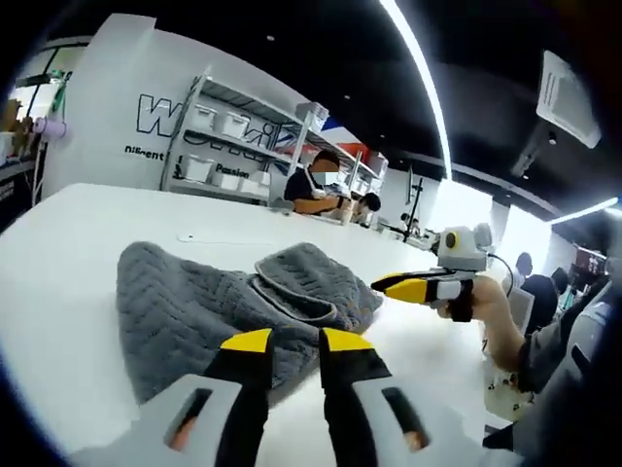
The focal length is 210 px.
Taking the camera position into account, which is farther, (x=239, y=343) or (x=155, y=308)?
(x=155, y=308)

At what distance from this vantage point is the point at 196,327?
0.131 m

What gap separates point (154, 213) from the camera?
0.458 metres

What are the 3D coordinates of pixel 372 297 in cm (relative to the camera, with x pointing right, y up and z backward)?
(10.4, -9.4, -29.1)

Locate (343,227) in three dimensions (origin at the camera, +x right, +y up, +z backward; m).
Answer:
(0.268, 0.056, -1.398)

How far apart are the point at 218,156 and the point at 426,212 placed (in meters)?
5.655

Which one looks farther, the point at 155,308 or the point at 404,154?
the point at 404,154

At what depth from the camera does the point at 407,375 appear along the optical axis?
178 mm

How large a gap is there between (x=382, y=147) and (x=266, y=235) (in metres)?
5.335

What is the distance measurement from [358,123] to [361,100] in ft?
3.222

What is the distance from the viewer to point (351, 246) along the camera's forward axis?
822 millimetres

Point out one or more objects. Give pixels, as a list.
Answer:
- long ceiling light strip [424, 70]

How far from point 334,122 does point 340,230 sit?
11.764 feet

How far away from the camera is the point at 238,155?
104.74 inches

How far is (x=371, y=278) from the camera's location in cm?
49.7

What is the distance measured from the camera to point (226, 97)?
1.968 meters

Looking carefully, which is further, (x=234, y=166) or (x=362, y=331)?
(x=234, y=166)

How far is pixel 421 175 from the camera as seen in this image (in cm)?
558.5
